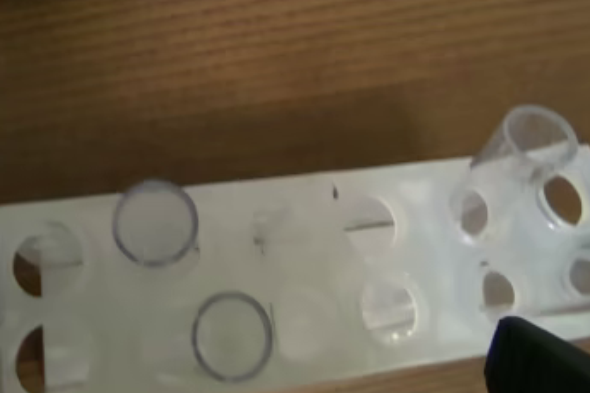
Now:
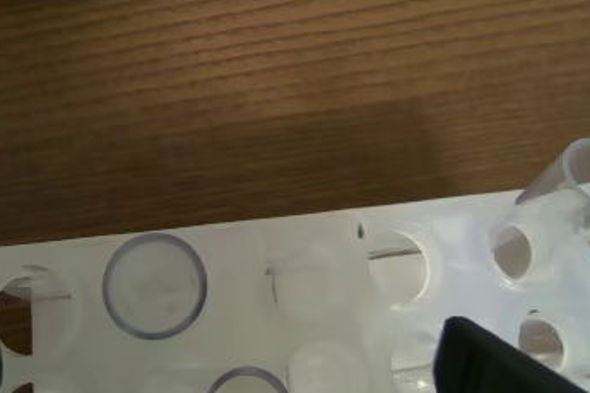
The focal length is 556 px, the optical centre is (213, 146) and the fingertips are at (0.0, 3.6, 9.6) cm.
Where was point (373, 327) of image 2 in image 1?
[346, 276]
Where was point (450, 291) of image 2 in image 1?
[415, 245]
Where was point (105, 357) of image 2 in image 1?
[112, 298]
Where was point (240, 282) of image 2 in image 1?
[229, 234]
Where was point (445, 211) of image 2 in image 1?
[410, 176]
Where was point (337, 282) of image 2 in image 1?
[315, 238]
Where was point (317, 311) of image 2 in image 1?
[297, 261]
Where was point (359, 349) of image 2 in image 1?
[333, 294]
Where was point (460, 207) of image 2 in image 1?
[423, 173]
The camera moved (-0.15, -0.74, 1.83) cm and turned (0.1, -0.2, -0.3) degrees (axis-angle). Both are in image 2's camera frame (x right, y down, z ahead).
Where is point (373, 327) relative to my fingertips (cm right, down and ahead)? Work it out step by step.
In image 1: (346, 276)
Lens distortion: small
Without the rotation = (346, 276) rotated by (-0.1, 0.2, 0.3) degrees = (347, 278)
Parallax in y = 278 - 327 = -49 px
Pixels from centre = 278 - 146 = 132 px
Depth = (focal length * move down - pixels from centre * move ahead) / parallax = (556 * (-0.74) - 132 * 1.83) / (-49) = (-411.44 - 241.56) / (-49) = -653 / (-49) = 13.3 cm
Right of the camera = (x - centre x) * depth / focal length = (373 - 213) * 13.3 / 556 = 3.8 cm
Down from the camera = (y - centre y) * depth / focal length = (327 - 146) * 13.3 / 556 = 4.3 cm
Offset = (right, down, depth) - fingertips = (3.8, 4.3, 13.3) - (0.0, 3.6, 9.6) = (3.8, 0.7, 3.7) cm
Would closing now pinch that exact spot? no
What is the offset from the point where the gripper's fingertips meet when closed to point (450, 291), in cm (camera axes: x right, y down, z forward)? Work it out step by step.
In image 1: (415, 245)
Lens distortion: small
Without the rotation = (415, 245) rotated by (-0.1, 0.2, 0.3) degrees = (417, 247)
Parallax in y = 247 - 291 = -44 px
Pixels from centre = 247 - 146 = 101 px
Depth = (focal length * move down - pixels from centre * move ahead) / parallax = (556 * (-0.74) - 101 * 1.83) / (-44) = (-411.44 - 184.83) / (-44) = -596.27 / (-44) = 13.6 cm
Right of the camera = (x - centre x) * depth / focal length = (450 - 213) * 13.6 / 556 = 5.8 cm
Down from the camera = (y - centre y) * depth / focal length = (291 - 146) * 13.6 / 556 = 3.5 cm
Offset = (right, down, depth) - fingertips = (5.8, 3.5, 13.6) - (0.0, 3.6, 9.6) = (5.8, -0.1, 4.0) cm
Would closing now pinch that exact spot? no
